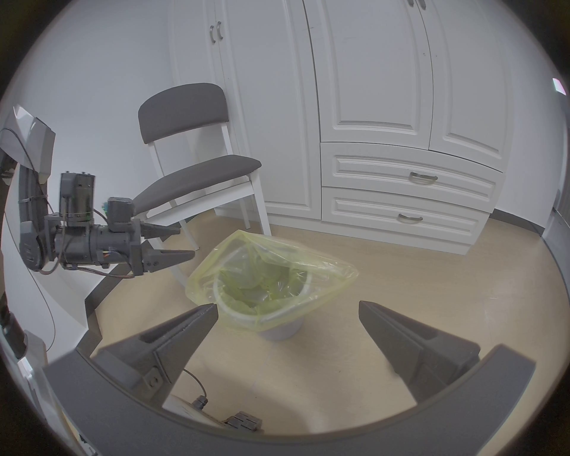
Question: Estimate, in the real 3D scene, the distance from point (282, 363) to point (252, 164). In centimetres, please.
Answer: 55.6 centimetres

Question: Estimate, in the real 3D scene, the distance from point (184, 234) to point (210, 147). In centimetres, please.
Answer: 61.7 centimetres

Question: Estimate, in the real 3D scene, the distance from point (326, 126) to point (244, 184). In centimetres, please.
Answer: 36.8 centimetres

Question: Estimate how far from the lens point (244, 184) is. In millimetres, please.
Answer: 417 millimetres

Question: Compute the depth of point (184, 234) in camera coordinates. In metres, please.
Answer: 0.970 metres

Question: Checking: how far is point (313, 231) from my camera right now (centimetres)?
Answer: 81.6 centimetres

